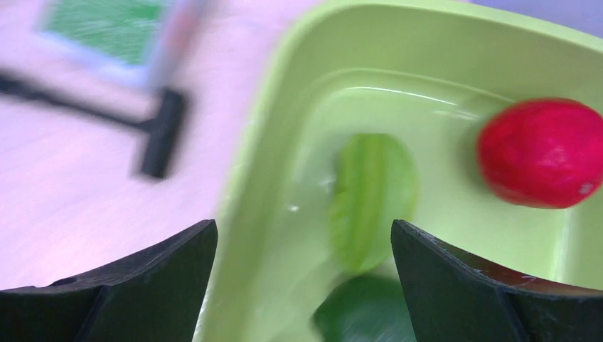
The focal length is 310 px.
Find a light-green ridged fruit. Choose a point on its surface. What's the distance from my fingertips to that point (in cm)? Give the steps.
Where the fingertips would meet: pixel (303, 230), depth ~ 14.8 cm
Light-green ridged fruit: pixel (373, 196), depth ~ 20.1 cm
Forward = object depth - fingertip depth = 20.1 - 14.8 = 5.3 cm
Right of the fingertips ~ 4.5 cm
Down from the fingertips ~ -1.3 cm
Distance = sqrt(forward**2 + right**2 + down**2) = sqrt(5.3**2 + 4.5**2 + (-1.3)**2) = 7.1 cm
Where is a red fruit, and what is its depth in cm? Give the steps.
Position in the image: (540, 153)
Opposite edges: (539, 99), (539, 206)
Apparent span = 206 - 99 = 107 px
Actual span ~ 6.8 cm
Depth = focal length * actual span / apparent span = 310 * 6.8 / 107 = 19.7 cm
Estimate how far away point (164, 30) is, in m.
0.214
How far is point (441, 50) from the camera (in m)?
0.207
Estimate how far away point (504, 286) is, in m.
0.070
